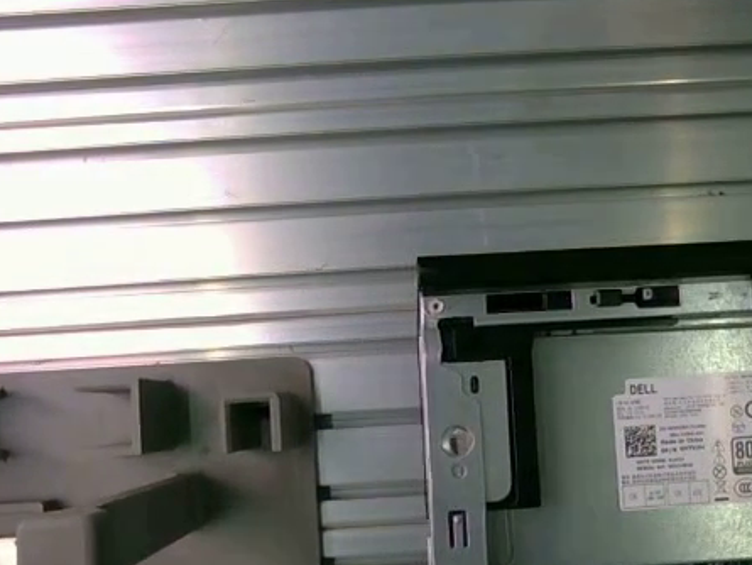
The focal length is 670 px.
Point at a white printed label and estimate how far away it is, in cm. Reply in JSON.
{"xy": [715, 437], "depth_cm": 21.7}
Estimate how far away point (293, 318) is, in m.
0.379
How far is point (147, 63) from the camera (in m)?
0.383
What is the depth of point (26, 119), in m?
0.383
